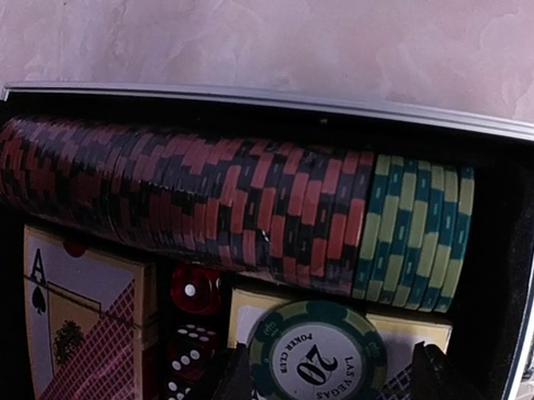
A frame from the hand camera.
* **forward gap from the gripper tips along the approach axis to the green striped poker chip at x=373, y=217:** 0.9 cm
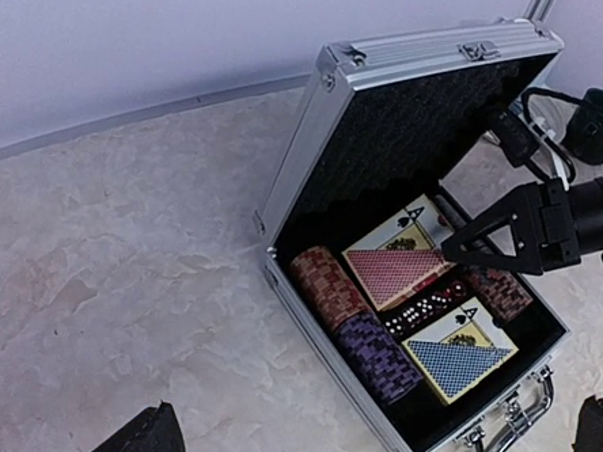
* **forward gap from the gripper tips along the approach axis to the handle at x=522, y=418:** 18.1 cm
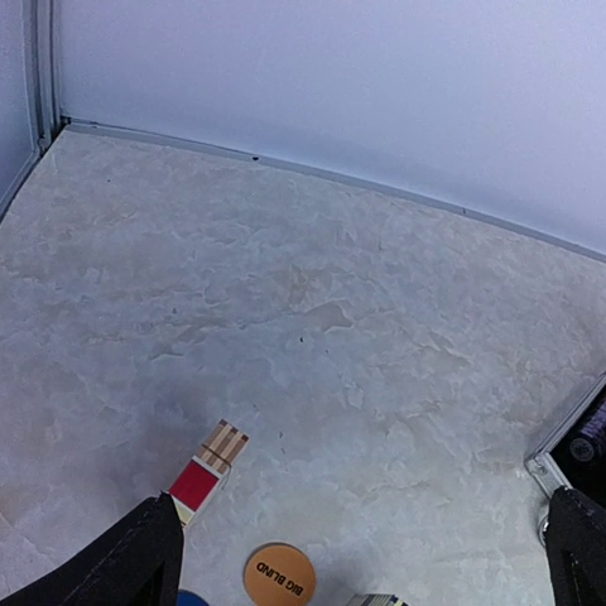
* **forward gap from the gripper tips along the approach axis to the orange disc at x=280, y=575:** 9.0 cm
